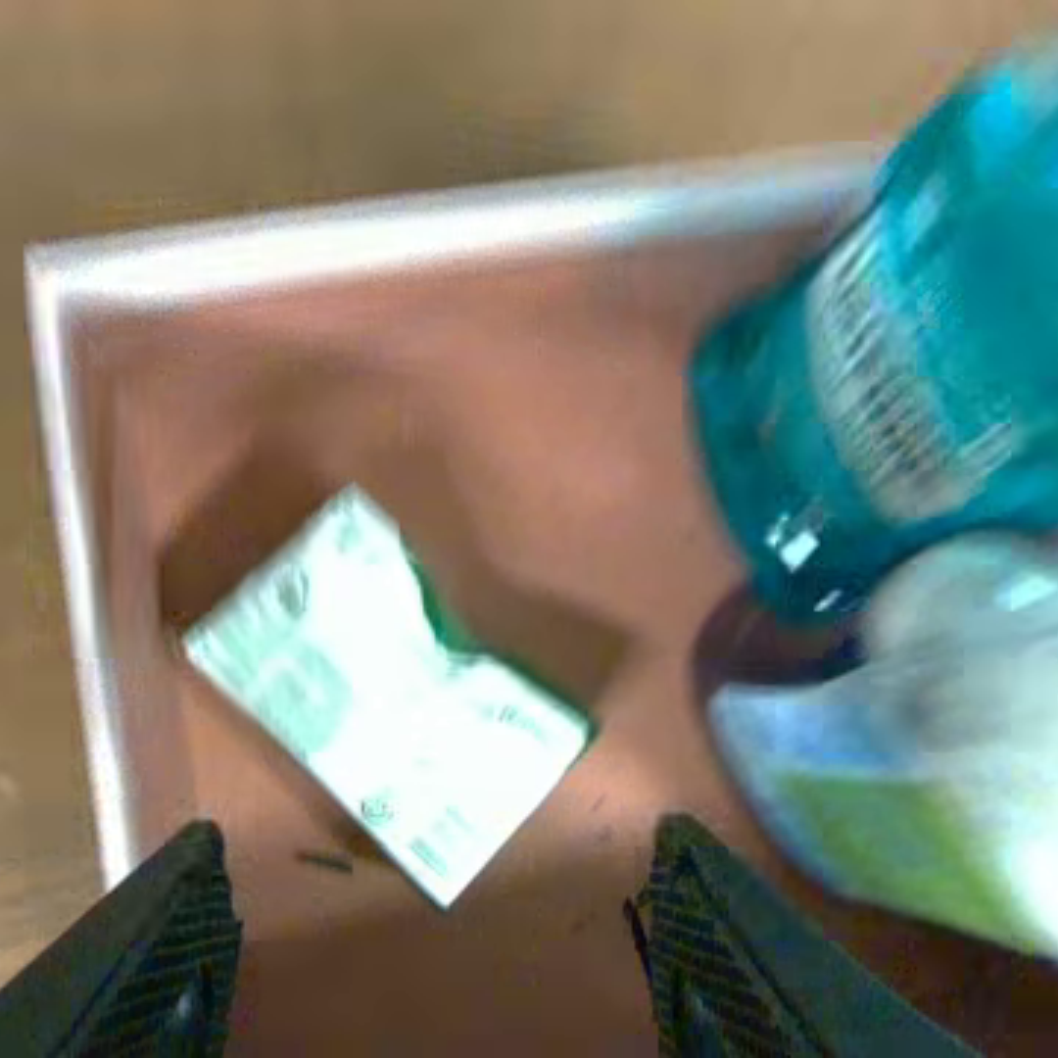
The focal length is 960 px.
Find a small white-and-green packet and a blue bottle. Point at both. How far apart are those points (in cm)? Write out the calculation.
Small white-and-green packet: at (383, 692), depth ≈ 21.9 cm
Blue bottle: at (977, 351), depth ≈ 16.1 cm
Offset in the image plane ≈ 12.4 cm
Depth offset = 21.9 - 16.1 = 5.8 cm
Distance = √(offset in the image plane² + depth offset²) = √(12.4² + 5.8²) = 13.7 cm
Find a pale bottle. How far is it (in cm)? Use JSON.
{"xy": [1006, 768], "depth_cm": 15.1}
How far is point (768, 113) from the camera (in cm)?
30.4
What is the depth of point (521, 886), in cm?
24.4
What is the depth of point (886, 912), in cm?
25.2
